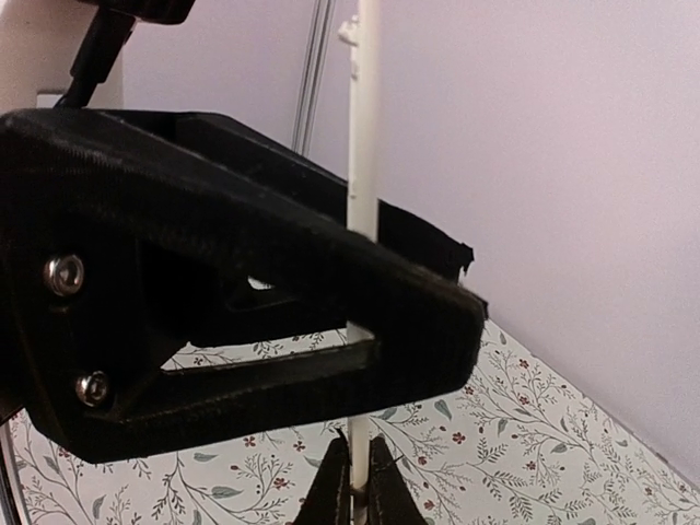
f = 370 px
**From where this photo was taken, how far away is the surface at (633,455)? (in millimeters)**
Looking through the camera, the surface at (633,455) is about 401 mm away.

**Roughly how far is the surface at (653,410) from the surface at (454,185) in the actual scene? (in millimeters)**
Going straight from the surface at (653,410) to the surface at (454,185) covers 509 mm.

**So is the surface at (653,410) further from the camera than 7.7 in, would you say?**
Yes

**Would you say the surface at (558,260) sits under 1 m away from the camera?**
Yes

